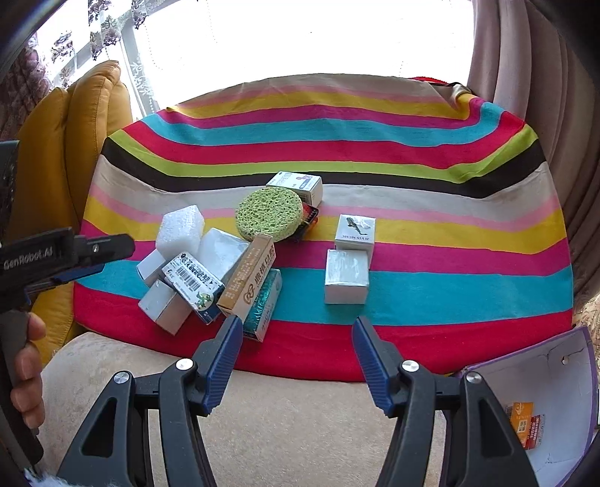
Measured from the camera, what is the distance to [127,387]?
0.056 m

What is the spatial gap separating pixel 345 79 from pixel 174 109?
1.485 ft

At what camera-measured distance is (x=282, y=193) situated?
0.264m

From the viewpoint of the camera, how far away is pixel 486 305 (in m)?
0.190

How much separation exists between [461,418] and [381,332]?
151 mm

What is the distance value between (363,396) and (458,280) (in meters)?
0.170

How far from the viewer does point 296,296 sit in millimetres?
232

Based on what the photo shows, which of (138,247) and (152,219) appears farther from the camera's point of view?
(152,219)

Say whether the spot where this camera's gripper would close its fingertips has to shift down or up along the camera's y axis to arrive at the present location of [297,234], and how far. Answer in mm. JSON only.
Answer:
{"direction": "up", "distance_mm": 63}

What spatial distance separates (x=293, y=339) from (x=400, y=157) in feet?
1.290

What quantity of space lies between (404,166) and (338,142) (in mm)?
144

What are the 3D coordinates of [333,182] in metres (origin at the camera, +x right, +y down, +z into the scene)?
(0.061, -0.123, 0.357)

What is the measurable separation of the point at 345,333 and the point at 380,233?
0.138 metres

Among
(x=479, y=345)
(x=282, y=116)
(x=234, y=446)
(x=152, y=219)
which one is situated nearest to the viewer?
(x=234, y=446)

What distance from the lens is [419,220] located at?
283 millimetres

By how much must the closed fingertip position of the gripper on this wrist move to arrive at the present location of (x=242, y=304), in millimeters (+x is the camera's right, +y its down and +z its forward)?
(-44, 0, 50)

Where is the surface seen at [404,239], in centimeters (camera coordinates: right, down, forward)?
(13.6, -2.4, 26.5)

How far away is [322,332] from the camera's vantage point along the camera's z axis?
205 mm

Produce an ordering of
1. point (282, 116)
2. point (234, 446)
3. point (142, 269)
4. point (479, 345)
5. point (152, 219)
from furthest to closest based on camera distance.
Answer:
point (282, 116) > point (152, 219) > point (142, 269) > point (479, 345) > point (234, 446)

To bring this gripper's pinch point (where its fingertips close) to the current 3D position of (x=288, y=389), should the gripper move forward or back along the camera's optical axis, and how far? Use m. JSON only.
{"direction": "forward", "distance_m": 0.043}

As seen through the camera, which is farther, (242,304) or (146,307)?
(146,307)

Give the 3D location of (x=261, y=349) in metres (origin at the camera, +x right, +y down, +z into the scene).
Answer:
(-0.031, 0.083, 0.198)

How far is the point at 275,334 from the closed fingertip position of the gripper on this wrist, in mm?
89

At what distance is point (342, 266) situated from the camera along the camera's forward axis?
0.209 metres

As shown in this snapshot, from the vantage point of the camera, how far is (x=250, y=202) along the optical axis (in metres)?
0.262

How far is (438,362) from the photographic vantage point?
0.167 m

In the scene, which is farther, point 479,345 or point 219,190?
point 219,190
